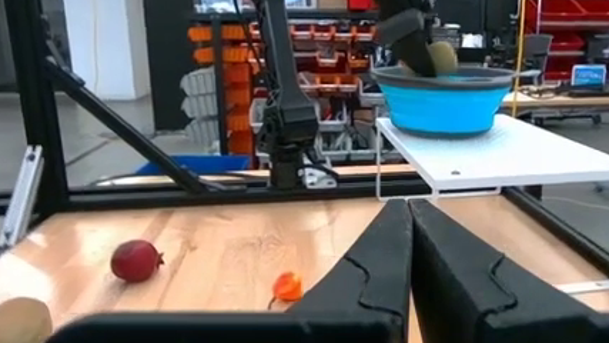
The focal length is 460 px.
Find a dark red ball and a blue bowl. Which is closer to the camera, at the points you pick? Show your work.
Dark red ball: pixel (137, 262), depth ≈ 50.4 cm
Blue bowl: pixel (445, 106), depth ≈ 56.1 cm
Compare the depths: 50.4 < 56.1
Answer: dark red ball
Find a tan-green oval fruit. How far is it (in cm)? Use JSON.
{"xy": [17, 327], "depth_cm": 37.1}
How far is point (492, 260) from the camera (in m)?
0.073
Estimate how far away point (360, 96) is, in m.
2.324
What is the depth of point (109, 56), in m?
4.831
